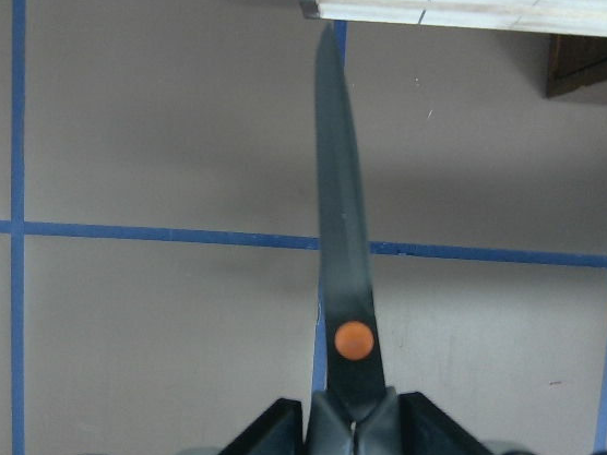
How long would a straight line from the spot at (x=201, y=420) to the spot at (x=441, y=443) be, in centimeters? 33.2 cm
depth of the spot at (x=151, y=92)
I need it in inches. 15.2 in
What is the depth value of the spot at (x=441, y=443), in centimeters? 11.7 cm
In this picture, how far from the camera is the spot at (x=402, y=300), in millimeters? 404 mm
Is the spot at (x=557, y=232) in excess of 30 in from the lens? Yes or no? No
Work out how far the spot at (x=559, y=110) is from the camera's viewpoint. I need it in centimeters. 39.2 cm
